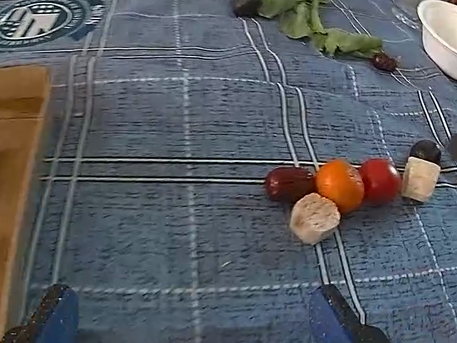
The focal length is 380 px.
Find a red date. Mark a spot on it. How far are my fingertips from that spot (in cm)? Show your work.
Where the fingertips would meet: at (194, 286), depth ~ 13.1 cm
Red date: at (287, 183), depth ~ 21.2 cm
Forward = object depth - fingertip depth = 21.2 - 13.1 = 8.1 cm
Right of the fingertips ~ 5.4 cm
Down from the fingertips ~ -3.8 cm
Total distance = sqrt(forward**2 + right**2 + down**2) = sqrt(8.1**2 + 5.4**2 + (-3.8)**2) = 10.5 cm
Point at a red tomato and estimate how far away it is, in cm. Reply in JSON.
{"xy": [381, 180], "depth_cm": 21.6}
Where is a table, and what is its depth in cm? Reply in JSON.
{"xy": [197, 120], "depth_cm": 26.0}
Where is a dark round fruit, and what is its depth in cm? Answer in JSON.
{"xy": [425, 151], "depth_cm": 24.8}
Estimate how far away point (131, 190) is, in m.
0.218
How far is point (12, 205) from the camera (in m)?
0.194
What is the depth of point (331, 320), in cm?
9.6
